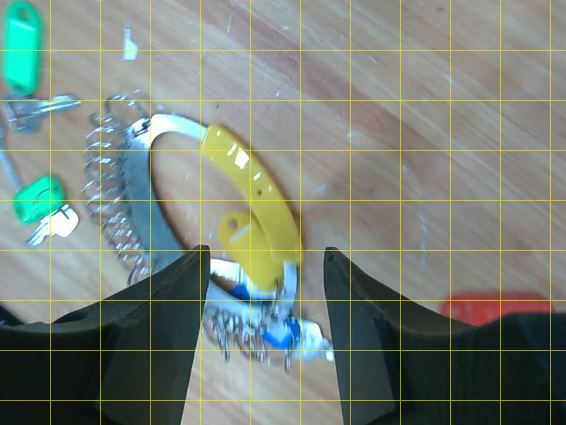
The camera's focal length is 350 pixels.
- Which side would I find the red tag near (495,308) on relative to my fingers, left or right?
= right
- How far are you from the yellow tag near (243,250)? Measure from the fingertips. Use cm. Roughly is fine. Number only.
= 4
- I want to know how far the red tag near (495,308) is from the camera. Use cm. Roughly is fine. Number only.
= 16
